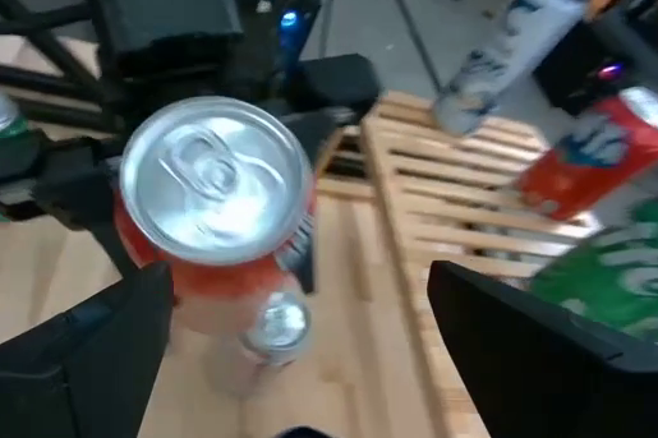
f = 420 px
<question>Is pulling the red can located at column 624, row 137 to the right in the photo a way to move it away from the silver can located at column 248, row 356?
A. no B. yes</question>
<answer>B. yes</answer>
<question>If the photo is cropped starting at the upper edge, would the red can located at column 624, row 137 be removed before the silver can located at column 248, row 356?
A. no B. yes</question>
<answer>B. yes</answer>
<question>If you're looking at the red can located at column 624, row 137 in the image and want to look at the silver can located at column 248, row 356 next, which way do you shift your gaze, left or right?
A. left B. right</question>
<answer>A. left</answer>
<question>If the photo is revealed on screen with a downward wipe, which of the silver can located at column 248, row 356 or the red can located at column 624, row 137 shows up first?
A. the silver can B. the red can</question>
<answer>B. the red can</answer>
